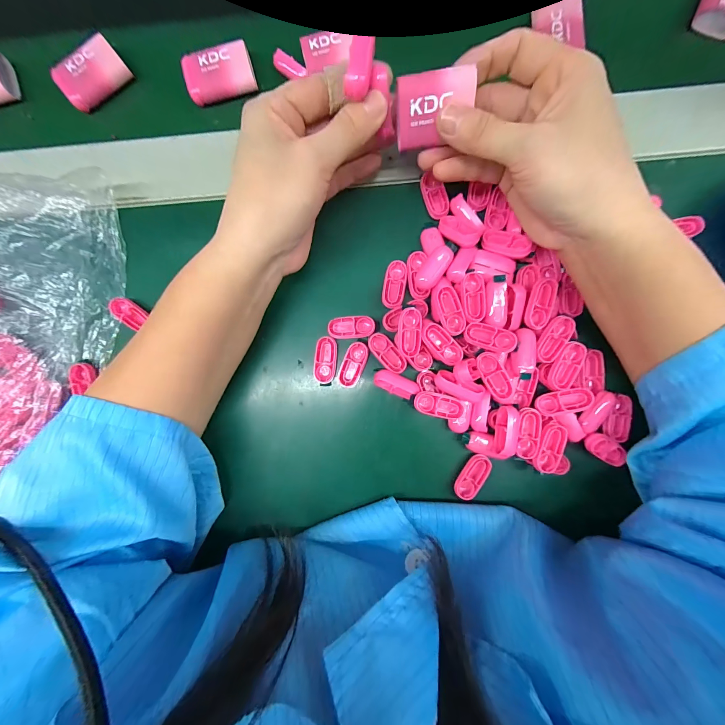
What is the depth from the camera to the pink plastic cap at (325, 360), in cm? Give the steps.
Opposite edges: (327, 336), (324, 385)
Actual span parallel to the image plane ~ 3.6 cm
Span in pixels = sqrt((327 - 324)**2 + (385 - 336)**2) = 49 px
Focal length ~ 310 px
Depth = focal length * actual span / span in pixels = 310 * 3.6 / 49 = 22.8 cm
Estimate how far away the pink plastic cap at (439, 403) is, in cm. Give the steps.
Opposite edges: (413, 399), (464, 411)
Actual span parallel to the image plane ~ 3.7 cm
Span in pixels = sqrt((464 - 413)**2 + (411 - 399)**2) = 52 px
Depth = focal length * actual span / span in pixels = 310 * 3.7 / 52 = 22.1 cm
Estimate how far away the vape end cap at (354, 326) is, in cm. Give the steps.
Opposite edges: (327, 328), (375, 326)
Actual span parallel to the image plane ~ 3.6 cm
Span in pixels = sqrt((375 - 327)**2 + (328 - 326)**2) = 48 px
Depth = focal length * actual span / span in pixels = 310 * 3.6 / 48 = 23.2 cm
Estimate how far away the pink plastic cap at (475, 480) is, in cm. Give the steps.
Opposite edges: (486, 456), (459, 498)
Actual span parallel to the image plane ~ 3.6 cm
Span in pixels = sqrt((486 - 459)**2 + (498 - 456)**2) = 50 px
Depth = focal length * actual span / span in pixels = 310 * 3.6 / 50 = 22.3 cm
